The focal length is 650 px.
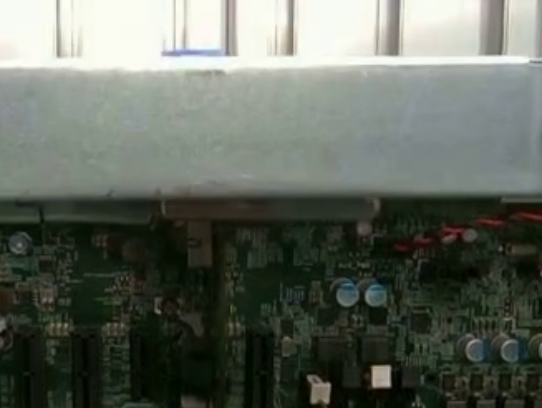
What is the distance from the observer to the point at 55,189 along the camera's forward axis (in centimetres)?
7.6

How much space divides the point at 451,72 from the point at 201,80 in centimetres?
3.0

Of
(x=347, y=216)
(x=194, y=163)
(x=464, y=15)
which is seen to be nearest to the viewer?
(x=194, y=163)

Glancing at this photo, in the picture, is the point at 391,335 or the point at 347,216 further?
the point at 391,335

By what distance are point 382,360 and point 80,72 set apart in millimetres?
181

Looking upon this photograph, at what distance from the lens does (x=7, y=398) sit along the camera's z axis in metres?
0.22

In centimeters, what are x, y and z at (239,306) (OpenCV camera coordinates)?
(-1.1, 3.6, 23.0)

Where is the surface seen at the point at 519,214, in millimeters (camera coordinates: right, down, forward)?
(83, 4, 235)

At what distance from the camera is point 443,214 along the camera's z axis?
0.24 m

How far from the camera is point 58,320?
8.67 inches

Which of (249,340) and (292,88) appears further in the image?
(249,340)

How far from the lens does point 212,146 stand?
0.08m

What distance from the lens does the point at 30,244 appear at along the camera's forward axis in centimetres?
21.7

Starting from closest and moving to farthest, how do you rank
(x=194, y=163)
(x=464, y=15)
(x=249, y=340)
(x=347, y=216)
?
(x=194, y=163) < (x=347, y=216) < (x=249, y=340) < (x=464, y=15)

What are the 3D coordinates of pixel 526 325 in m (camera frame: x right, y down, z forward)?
(0.090, 0.044, 0.246)

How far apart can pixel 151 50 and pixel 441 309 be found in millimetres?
140

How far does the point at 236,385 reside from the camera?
0.23 m

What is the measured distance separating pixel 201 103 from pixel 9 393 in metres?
0.18

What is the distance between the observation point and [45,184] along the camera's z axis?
0.07 metres

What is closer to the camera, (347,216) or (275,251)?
(347,216)

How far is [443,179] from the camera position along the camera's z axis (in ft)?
0.27
